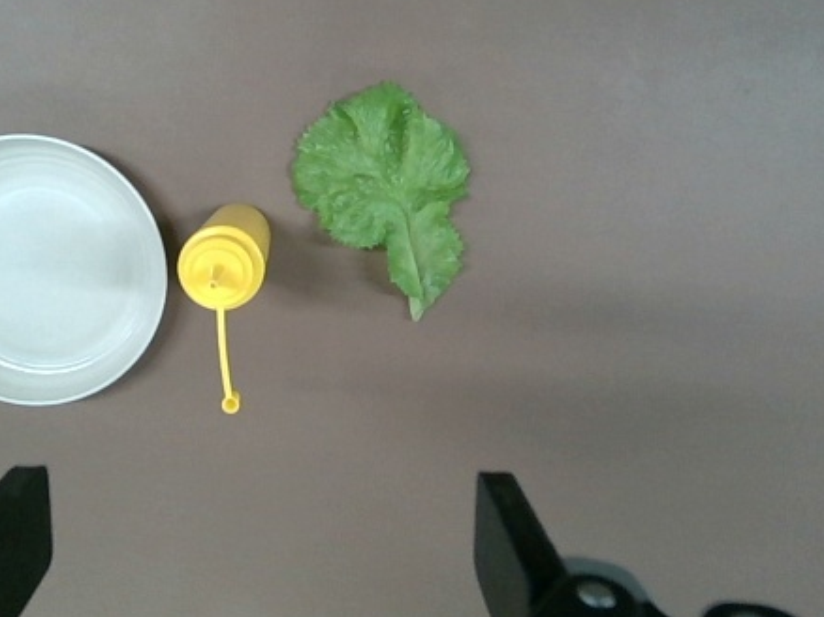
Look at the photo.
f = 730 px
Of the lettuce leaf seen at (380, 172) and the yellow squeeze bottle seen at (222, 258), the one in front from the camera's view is the yellow squeeze bottle.
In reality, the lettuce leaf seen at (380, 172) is 14 cm wide.
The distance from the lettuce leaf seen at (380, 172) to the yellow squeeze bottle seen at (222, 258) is 17 cm.
